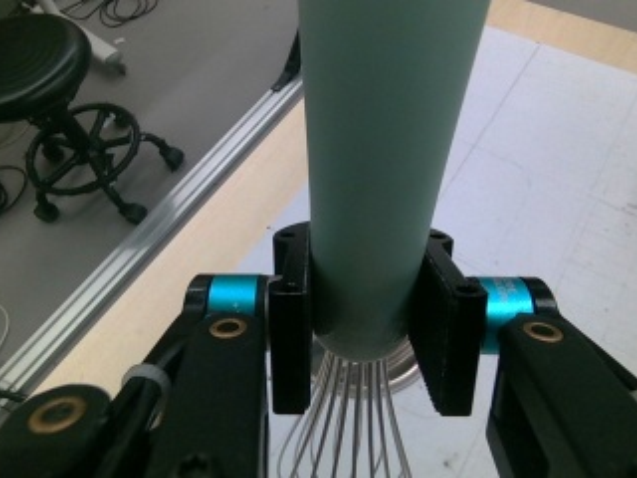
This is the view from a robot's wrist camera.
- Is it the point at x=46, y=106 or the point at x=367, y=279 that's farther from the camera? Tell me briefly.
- That would be the point at x=46, y=106.
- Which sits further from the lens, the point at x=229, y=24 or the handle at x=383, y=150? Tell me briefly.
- That's the point at x=229, y=24.
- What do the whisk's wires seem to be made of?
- Shiny metal
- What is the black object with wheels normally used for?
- It is a stool, normally used for sitting on.
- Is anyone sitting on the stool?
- No, the stool is empty.
